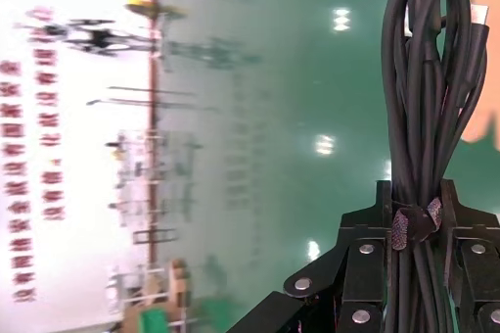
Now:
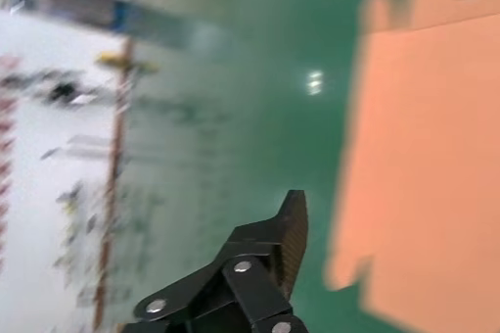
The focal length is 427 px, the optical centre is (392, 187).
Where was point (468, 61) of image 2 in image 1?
out of view
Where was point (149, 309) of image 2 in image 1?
on the gripper
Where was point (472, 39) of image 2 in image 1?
out of view
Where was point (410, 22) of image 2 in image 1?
out of view
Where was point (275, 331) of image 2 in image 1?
on the gripper
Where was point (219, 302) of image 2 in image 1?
on the gripper
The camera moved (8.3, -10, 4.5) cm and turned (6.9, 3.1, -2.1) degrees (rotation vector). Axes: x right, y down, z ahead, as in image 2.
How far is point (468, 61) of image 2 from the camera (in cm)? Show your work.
Same point in image 1: out of view, so can't triangulate
Estimated depth ≈ 41.5 cm
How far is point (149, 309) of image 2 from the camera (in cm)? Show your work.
Same point in image 1: it moves with the camera, so can't triangulate
Estimated depth ≈ 10.0 cm
